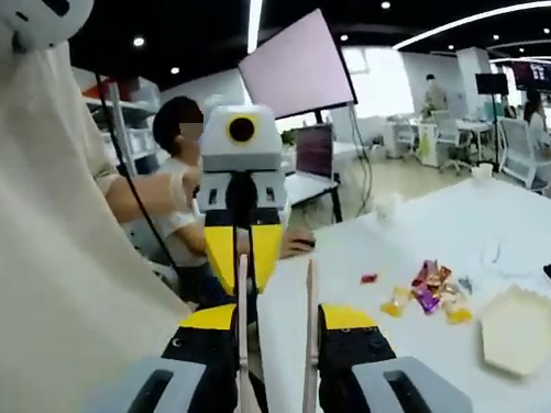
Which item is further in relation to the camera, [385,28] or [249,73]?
[385,28]

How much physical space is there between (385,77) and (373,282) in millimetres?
5496

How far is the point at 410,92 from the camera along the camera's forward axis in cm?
440.3

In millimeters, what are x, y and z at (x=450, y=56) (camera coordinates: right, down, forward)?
(4695, -3983, 3905)

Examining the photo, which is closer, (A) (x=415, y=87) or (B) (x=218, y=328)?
(B) (x=218, y=328)

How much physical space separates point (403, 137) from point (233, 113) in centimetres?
478.5

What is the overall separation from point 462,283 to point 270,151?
496 mm

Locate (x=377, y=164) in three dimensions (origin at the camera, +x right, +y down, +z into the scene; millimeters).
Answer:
(2206, -902, 4629)

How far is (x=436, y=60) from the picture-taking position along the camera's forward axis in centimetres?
403.8

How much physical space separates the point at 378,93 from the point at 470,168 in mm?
2765

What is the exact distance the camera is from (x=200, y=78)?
3955mm

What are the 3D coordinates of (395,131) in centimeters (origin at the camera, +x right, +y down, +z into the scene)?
(243.6, -151.6, 410.9)

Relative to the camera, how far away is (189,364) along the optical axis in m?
0.056

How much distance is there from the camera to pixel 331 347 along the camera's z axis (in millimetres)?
71

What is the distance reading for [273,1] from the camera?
2134mm

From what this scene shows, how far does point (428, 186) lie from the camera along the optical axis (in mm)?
2766

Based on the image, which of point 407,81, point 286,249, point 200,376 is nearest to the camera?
point 200,376

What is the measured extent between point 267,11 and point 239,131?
338.2 centimetres

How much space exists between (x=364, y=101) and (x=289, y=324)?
5.221 meters

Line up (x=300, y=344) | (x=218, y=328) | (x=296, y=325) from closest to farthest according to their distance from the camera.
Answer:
(x=218, y=328)
(x=300, y=344)
(x=296, y=325)

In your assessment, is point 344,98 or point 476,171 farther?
point 476,171

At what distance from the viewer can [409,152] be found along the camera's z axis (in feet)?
13.053

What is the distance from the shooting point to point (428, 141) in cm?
319.5
